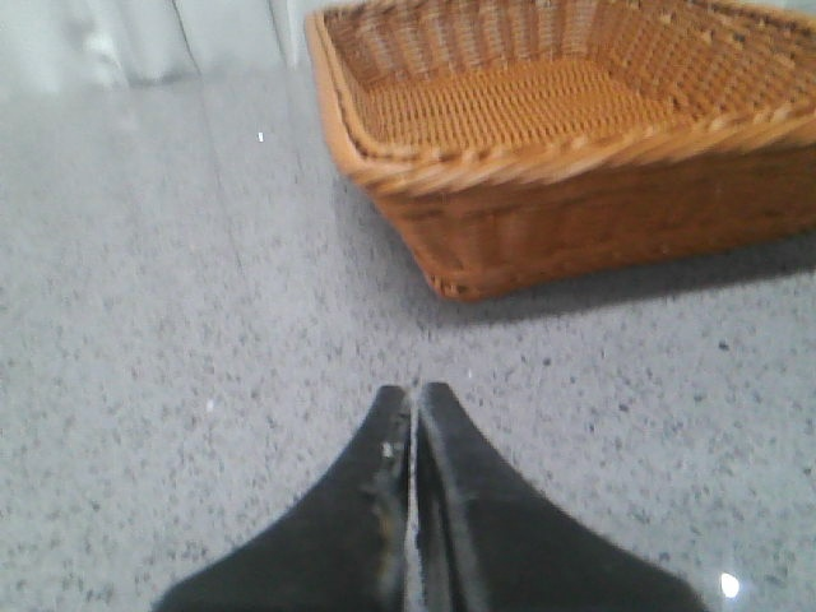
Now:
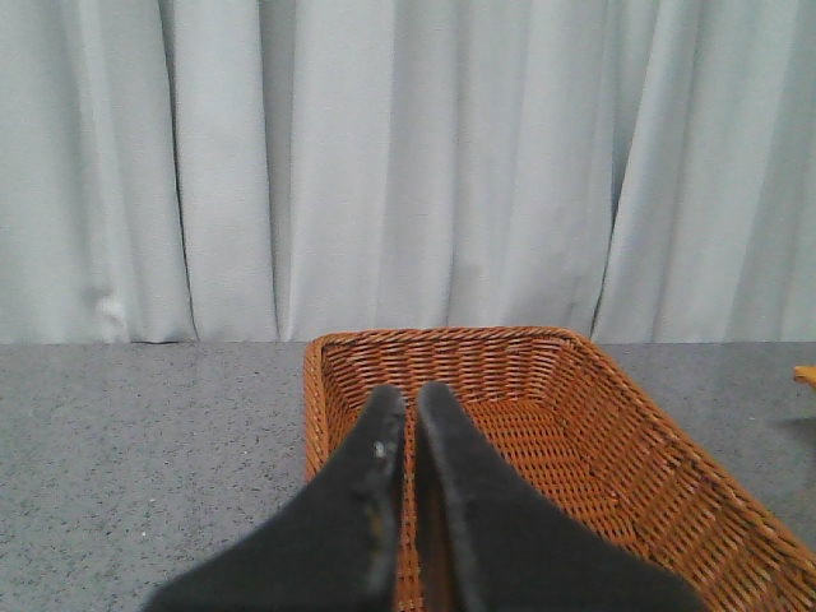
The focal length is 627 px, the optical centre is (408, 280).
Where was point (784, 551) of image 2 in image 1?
out of view
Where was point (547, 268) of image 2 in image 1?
out of view
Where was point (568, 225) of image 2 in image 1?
out of view
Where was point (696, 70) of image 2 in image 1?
out of view
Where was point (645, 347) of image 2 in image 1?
hidden
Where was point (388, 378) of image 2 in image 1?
[404, 50]
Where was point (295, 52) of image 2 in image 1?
out of view
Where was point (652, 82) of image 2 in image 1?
out of view
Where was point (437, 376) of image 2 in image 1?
[460, 43]
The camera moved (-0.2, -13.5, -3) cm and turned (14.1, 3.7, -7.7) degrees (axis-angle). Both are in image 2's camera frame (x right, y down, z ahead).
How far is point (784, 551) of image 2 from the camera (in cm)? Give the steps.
Same point in image 1: out of view, so can't triangulate
Estimated depth ≈ 30.9 cm
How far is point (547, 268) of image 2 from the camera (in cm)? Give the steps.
Same point in image 1: out of view, so can't triangulate
Estimated depth ≈ 65.1 cm
